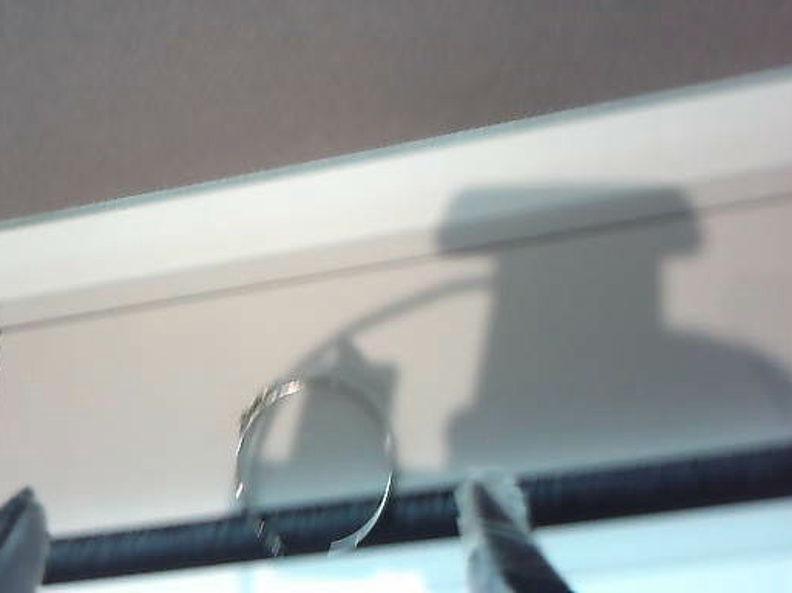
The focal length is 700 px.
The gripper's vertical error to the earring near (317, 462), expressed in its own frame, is 5 in down.
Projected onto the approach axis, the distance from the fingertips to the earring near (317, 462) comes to 4 in.
